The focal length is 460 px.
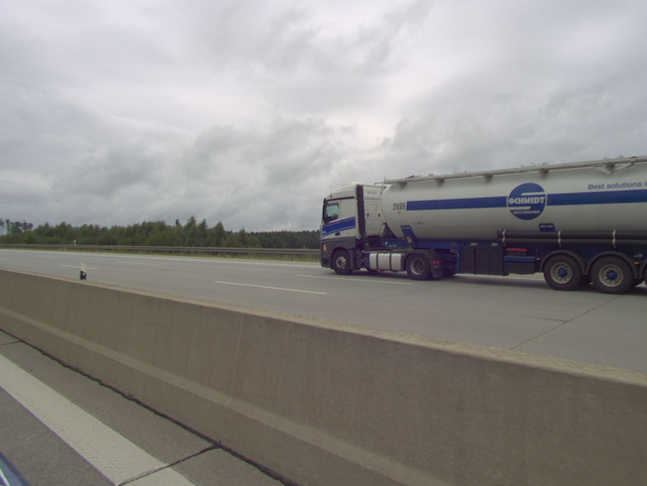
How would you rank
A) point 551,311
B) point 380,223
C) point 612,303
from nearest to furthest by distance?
point 551,311
point 612,303
point 380,223

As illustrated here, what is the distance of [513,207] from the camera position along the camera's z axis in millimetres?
14070

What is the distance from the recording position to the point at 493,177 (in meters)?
14.9

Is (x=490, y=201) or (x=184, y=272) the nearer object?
(x=490, y=201)

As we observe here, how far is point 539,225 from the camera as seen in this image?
1371 cm

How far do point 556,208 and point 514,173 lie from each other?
6.23 feet

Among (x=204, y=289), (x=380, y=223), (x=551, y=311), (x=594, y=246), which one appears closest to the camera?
(x=551, y=311)

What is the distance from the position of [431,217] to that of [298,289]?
5.99 metres

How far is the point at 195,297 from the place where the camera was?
13848 millimetres

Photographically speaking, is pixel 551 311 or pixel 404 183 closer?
pixel 551 311

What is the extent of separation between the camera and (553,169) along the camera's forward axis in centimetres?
1360

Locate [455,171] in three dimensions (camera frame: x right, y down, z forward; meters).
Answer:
(4.91, -2.56, 16.75)

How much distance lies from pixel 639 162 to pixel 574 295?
396cm

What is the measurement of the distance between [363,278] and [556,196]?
7.82 m

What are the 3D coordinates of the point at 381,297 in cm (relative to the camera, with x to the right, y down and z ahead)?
(161, 145, 1276)

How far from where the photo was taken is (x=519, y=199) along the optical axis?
45.8ft

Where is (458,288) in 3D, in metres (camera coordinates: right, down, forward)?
(4.24, 1.39, 14.28)

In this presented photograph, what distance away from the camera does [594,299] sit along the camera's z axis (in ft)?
37.2

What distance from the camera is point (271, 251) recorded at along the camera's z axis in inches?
1280

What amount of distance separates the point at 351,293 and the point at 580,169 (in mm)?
7656

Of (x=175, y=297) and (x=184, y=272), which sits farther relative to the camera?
(x=184, y=272)

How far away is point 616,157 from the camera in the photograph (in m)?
12.1

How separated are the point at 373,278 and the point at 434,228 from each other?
304 cm
